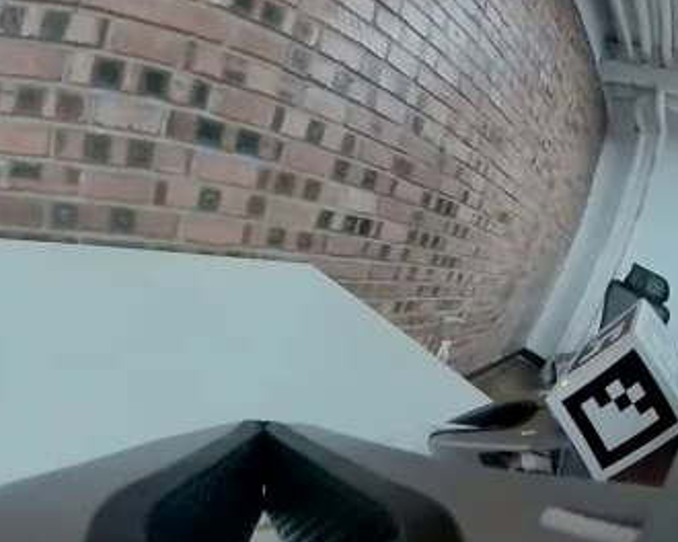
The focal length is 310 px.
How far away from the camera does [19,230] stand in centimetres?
32.4

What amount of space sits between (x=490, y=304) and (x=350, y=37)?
4.961 feet

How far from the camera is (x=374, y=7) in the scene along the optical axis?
1.896 feet

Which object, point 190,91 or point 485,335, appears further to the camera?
point 485,335

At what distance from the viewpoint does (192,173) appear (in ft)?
1.599

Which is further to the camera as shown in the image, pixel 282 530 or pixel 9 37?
pixel 9 37

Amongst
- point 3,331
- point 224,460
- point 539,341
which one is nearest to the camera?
point 224,460

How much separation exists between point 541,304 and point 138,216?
309.8 centimetres

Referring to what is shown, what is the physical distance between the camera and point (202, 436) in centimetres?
8.7

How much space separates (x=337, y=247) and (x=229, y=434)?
705 mm

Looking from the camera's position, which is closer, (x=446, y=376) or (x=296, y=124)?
(x=446, y=376)

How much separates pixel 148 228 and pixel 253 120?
0.919 feet

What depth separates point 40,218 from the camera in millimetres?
341

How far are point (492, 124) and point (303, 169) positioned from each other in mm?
799

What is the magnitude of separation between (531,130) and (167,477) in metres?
1.646

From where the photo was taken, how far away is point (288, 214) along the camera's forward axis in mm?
655

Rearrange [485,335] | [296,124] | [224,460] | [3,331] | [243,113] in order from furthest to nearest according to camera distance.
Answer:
[485,335] > [296,124] > [243,113] > [3,331] > [224,460]

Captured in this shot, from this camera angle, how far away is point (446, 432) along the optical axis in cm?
25.5

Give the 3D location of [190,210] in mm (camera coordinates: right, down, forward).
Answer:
(-267, -113, 511)

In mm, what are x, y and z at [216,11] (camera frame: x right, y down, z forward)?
(-177, -440, 396)

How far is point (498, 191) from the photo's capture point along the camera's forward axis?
4.055 ft

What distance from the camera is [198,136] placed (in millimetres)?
468

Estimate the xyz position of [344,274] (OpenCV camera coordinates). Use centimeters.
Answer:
(1.5, 0.8, 84.2)
